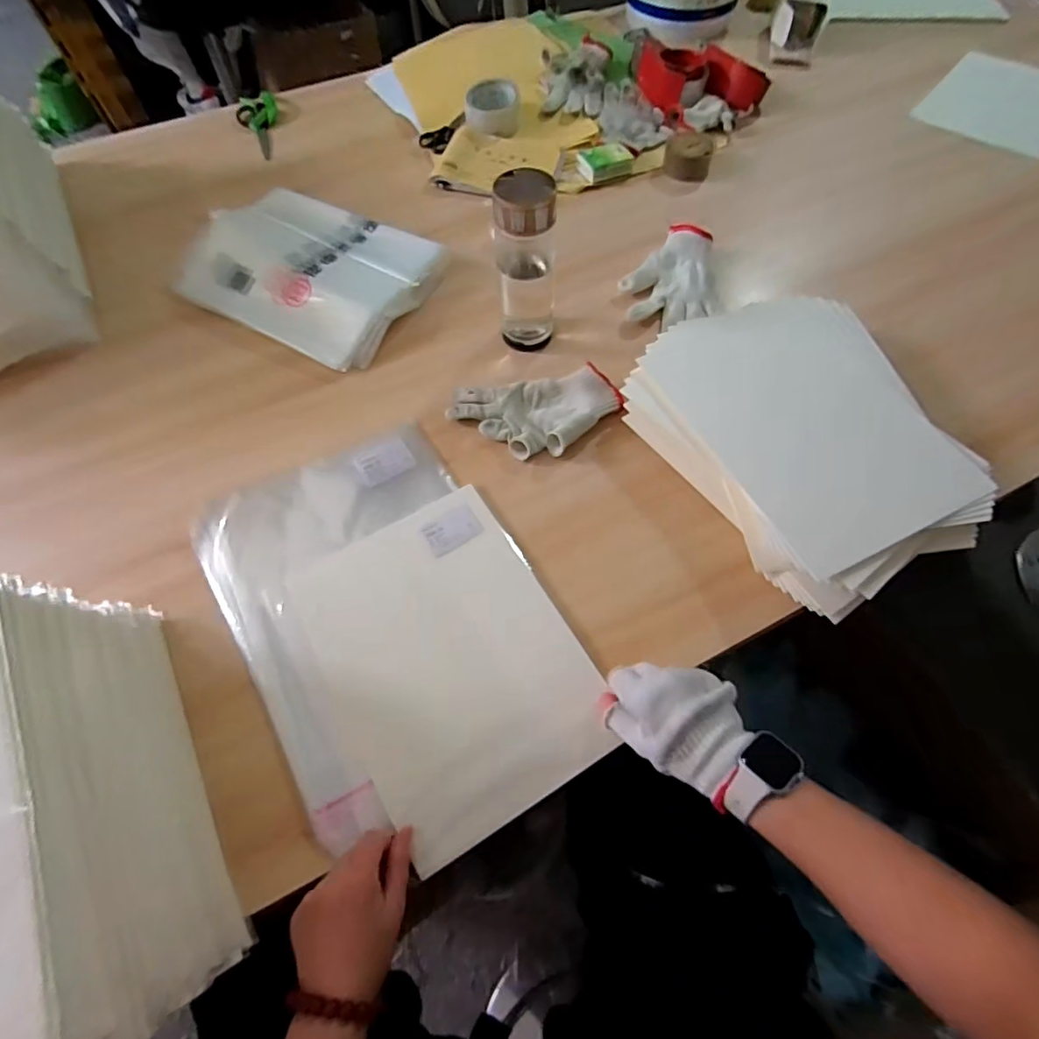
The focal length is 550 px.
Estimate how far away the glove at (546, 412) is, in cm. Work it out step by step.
Edges: (451, 419), (614, 386)
True span ≈ 18.3 cm
Span in pixels = √((614 − 451)² + (419 − 386)²) = 166 px
Depth = focal length × true span / span in pixels = 550 × 18.3 / 166 = 60.6 cm
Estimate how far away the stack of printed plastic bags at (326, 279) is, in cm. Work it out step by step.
Edges: (213, 212), (416, 309)
True span ≈ 29.3 cm
Span in pixels = √((416 − 213)² + (309 − 212)²) = 225 px
Depth = focal length × true span / span in pixels = 550 × 29.3 / 225 = 71.6 cm
